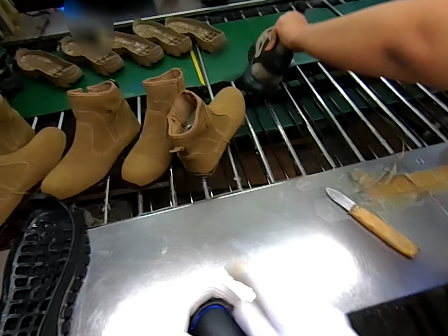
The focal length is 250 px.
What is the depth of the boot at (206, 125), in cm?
54.6
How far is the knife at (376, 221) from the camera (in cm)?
43.7
